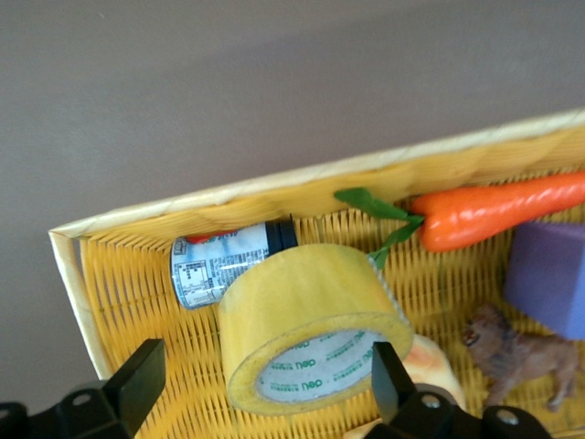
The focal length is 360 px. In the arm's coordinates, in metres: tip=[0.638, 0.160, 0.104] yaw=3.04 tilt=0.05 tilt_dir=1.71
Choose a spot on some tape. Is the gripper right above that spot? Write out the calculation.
Tape: pixel (303, 315)
Where the gripper would land: (272, 341)
Gap right in the image ≈ 0.016 m
Gap up in the image ≈ 0.012 m
Image right, in the arm's axes = (cos(yaw), sin(yaw)) = (cos(3.04), sin(3.04)) = (-0.995, 0.101)
Image up, in the arm's axes = (-sin(yaw), cos(yaw)) = (-0.101, -0.995)
Move = gap right · image right + gap up · image up = 0.016 · (-0.995, 0.101) + 0.012 · (-0.101, -0.995) = (-0.017, -0.010) m
Goal = tip + move = (0.638, 0.160) + (-0.017, -0.010) = (0.621, 0.150) m
Distance to move = √((-0.017)² + (-0.010)²) = 0.01972 m
Lined up (within 0.02 m)? 0.01972 < 0.02, so yes
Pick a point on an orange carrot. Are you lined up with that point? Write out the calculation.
Orange carrot: pixel (463, 215)
Where the gripper would land: (272, 341)
Gap right in the image ≈ 0.119 m
Gap up in the image ≈ 0.051 m
Image right, in the arm's axes = (cos(yaw), sin(yaw)) = (cos(3.04), sin(3.04)) = (-0.995, 0.101)
Image up, in the arm's axes = (-sin(yaw), cos(yaw)) = (-0.101, -0.995)
Move = gap right · image right + gap up · image up = 0.119 · (-0.995, 0.101) + 0.051 · (-0.101, -0.995) = (-0.124, -0.039) m
Goal = tip + move = (0.638, 0.160) + (-0.124, -0.039) = (0.514, 0.121) m
Distance to move = √((-0.124)² + (-0.039)²) = 0.130 m
Lined up (within 0.02 m)? 0.130 ≥ 0.02, so no
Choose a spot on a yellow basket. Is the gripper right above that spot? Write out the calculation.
Yellow basket: pixel (121, 293)
Where the gripper would land: (272, 341)
Gap right in the image ≈ -0.093 m
Gap up in the image ≈ 0.008 m
Image right, in the arm's axes = (cos(yaw), sin(yaw)) = (cos(3.04), sin(3.04)) = (-0.995, 0.101)
Image up, in the arm's axes = (-sin(yaw), cos(yaw)) = (-0.101, -0.995)
Move = gap right · image right + gap up · image up = -0.093 · (-0.995, 0.101) + 0.008 · (-0.101, -0.995) = (0.092, -0.017) m
Goal = tip + move = (0.638, 0.160) + (0.092, -0.017) = (0.730, 0.143) m
Distance to move = √(0.092² + (-0.017)²) = 0.094 m
Lined up (within 0.02 m)? 0.094 ≥ 0.02, so no
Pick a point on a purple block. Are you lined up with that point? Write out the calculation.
Purple block: pixel (545, 279)
Where the gripper would land: (272, 341)
Gap right in the image ≈ 0.177 m
Gap up in the image ≈ 0.008 m
Image right, in the arm's axes = (cos(yaw), sin(yaw)) = (cos(3.04), sin(3.04)) = (-0.995, 0.101)
Image up, in the arm's axes = (-sin(yaw), cos(yaw)) = (-0.101, -0.995)
Move = gap right · image right + gap up · image up = 0.177 · (-0.995, 0.101) + 0.008 · (-0.101, -0.995) = (-0.177, 0.010) m
Goal = tip + move = (0.638, 0.160) + (-0.177, 0.010) = (0.461, 0.170) m
Distance to move = √((-0.177)² + 0.010²) = 0.177 m
Lined up (within 0.02 m)? 0.177 ≥ 0.02, so no
